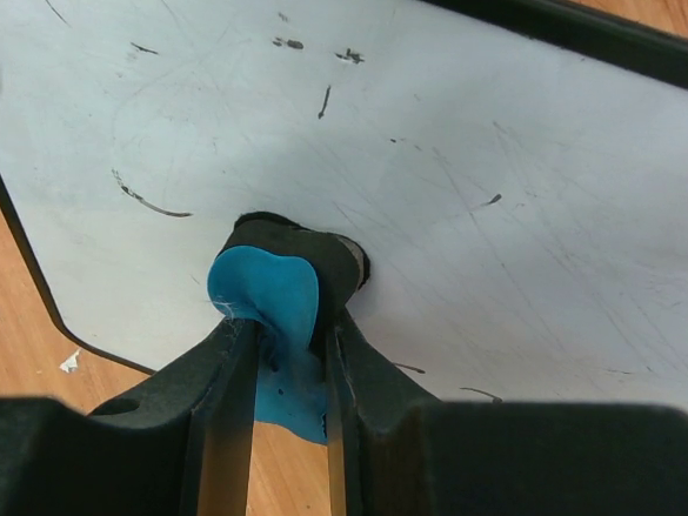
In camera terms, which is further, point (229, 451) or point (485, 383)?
point (485, 383)

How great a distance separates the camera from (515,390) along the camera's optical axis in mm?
165

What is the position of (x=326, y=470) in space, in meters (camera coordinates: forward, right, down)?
(0.267, -0.010, 0.112)

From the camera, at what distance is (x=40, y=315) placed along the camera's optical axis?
259 millimetres

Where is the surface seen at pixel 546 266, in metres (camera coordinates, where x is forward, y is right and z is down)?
(0.123, 0.048, 0.002)

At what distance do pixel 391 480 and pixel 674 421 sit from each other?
0.98 inches

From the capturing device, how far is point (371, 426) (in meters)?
0.06

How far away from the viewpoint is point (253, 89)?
0.11 metres

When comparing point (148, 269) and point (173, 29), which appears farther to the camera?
point (148, 269)

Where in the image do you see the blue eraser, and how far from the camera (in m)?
(269, 296), 0.118 m

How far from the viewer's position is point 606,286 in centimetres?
12.3

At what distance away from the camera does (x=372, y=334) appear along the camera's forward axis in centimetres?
16.3

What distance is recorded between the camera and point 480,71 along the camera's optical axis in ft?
0.30

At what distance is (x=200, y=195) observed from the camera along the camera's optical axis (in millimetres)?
135

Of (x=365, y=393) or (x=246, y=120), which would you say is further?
(x=246, y=120)

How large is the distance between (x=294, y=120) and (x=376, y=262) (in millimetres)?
46

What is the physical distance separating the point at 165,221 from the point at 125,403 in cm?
8.2

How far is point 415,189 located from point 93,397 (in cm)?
22.4
